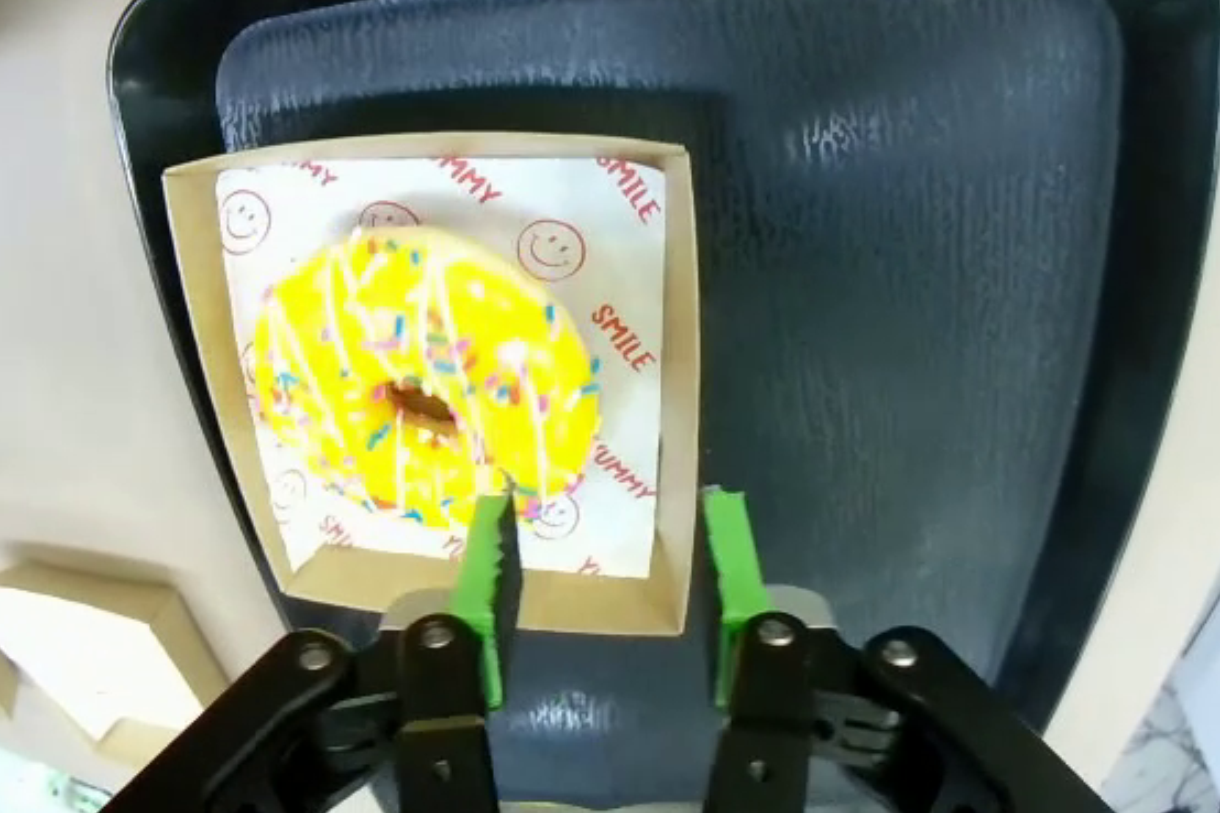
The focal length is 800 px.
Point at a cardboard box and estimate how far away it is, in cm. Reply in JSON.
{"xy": [362, 580], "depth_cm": 24.1}
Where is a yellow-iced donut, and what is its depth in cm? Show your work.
Pixel: (426, 373)
Endpoints: (261, 316), (592, 436)
Apparent span = √((592 − 261)² + (436 − 316)²) = 352 px
Actual span ≈ 9.0 cm
Depth = focal length × actual span / apparent span = 800 × 9.0 / 352 = 20.5 cm
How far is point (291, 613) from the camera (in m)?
0.27
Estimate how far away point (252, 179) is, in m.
0.19
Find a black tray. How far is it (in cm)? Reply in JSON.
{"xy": [959, 263], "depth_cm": 20.2}
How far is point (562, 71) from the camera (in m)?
0.19
